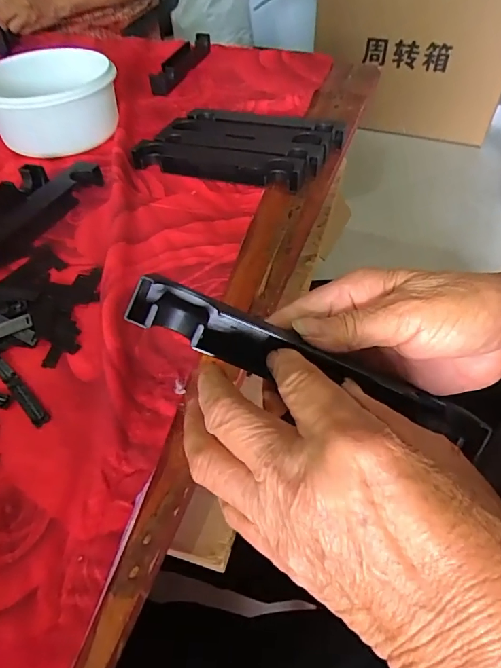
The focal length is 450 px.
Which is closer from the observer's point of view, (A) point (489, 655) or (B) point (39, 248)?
(A) point (489, 655)

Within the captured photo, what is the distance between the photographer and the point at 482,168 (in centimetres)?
136.7

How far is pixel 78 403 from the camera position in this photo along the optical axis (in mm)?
315

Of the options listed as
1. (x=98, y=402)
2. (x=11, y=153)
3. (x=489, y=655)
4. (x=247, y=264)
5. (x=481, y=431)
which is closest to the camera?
(x=489, y=655)

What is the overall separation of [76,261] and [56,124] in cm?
22.0

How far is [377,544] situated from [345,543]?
1.0 cm

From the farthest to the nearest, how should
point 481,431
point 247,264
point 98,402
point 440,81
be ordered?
1. point 440,81
2. point 247,264
3. point 98,402
4. point 481,431

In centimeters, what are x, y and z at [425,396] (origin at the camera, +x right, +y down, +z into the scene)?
(10.1, 3.6, 26.0)

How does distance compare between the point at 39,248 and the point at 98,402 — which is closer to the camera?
the point at 98,402

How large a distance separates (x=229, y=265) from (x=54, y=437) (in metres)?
0.198

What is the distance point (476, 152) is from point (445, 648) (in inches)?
62.77

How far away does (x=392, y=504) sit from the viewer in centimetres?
14.9

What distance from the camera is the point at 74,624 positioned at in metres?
0.232

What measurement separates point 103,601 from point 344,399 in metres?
0.174

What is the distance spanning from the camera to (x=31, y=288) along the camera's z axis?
14.88 inches

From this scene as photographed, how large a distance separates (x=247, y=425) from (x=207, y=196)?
0.347 meters

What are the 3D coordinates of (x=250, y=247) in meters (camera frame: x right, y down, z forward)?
(0.000, -0.081, 0.411)

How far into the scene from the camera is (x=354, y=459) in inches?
5.98

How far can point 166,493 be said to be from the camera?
0.903 ft

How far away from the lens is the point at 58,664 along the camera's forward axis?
0.220 metres

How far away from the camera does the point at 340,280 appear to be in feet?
0.808

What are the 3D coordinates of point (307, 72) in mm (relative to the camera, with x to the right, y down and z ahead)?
(88, -404, 669)

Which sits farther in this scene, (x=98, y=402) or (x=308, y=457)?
(x=98, y=402)
